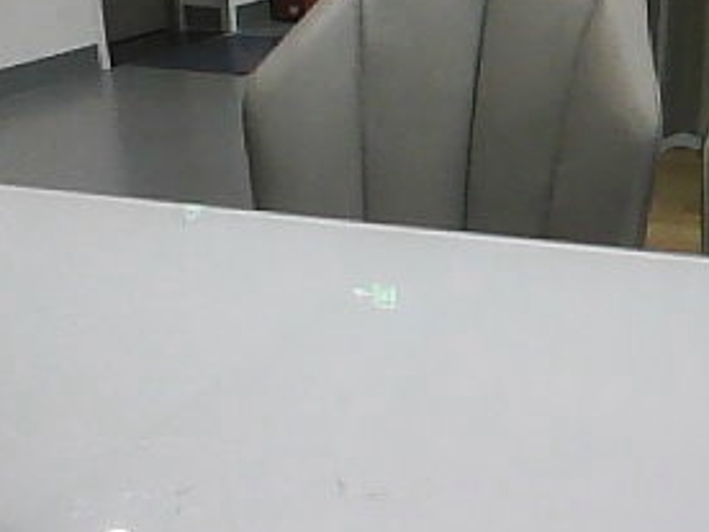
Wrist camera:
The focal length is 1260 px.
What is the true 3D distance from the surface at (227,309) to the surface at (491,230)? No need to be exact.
675 mm
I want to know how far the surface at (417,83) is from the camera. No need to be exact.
1477 mm
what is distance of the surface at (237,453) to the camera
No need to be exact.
650 mm
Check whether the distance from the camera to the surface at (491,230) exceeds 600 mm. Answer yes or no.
yes
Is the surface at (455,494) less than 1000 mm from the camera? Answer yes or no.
yes
